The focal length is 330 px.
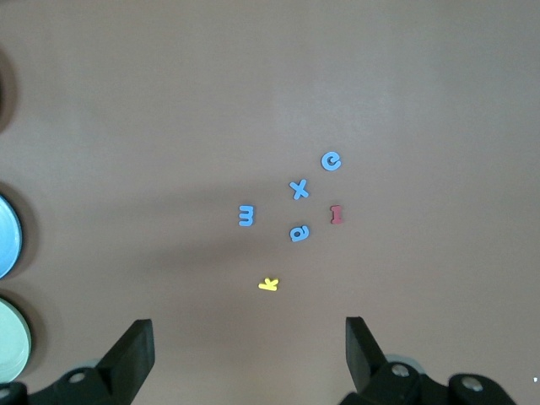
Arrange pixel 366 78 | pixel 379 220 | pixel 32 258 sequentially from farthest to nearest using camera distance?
pixel 32 258 → pixel 379 220 → pixel 366 78

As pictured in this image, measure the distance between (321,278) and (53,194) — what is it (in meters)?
0.51

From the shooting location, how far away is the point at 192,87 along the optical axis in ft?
1.81

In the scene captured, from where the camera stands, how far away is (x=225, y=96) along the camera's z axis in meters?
0.55

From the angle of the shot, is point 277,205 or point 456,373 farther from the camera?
point 456,373

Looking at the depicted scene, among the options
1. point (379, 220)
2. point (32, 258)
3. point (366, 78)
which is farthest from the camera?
point (32, 258)

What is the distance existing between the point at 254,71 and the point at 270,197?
21.5cm

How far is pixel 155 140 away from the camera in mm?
569

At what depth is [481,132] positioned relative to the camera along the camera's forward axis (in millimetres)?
543

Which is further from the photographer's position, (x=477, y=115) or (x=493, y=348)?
(x=493, y=348)

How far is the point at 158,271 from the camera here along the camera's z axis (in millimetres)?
608

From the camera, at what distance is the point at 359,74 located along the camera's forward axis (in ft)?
1.76

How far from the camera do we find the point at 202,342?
62.8 cm

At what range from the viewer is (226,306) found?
61.4 cm

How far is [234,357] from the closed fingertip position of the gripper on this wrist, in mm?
528

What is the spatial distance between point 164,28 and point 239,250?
399 millimetres

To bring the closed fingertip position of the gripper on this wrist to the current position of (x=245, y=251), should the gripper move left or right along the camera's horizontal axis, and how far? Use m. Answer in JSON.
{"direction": "left", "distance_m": 0.038}

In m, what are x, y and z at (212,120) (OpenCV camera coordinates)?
(-0.102, -0.143, 0.559)

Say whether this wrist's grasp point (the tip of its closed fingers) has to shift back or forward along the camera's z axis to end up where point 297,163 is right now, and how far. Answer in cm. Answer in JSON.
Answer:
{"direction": "forward", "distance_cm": 40.2}

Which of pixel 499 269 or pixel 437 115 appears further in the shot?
pixel 499 269

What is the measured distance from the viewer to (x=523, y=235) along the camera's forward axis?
568mm

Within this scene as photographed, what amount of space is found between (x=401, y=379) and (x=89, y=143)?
0.62 meters

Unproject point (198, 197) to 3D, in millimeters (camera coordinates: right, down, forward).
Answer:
(-130, -12, 582)

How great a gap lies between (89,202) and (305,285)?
0.42m

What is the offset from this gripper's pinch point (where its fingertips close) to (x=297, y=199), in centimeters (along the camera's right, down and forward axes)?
(5.6, -6.7, 41.1)

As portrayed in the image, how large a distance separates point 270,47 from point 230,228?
0.31 metres

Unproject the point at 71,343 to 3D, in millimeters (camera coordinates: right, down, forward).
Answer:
(-398, 278, 641)
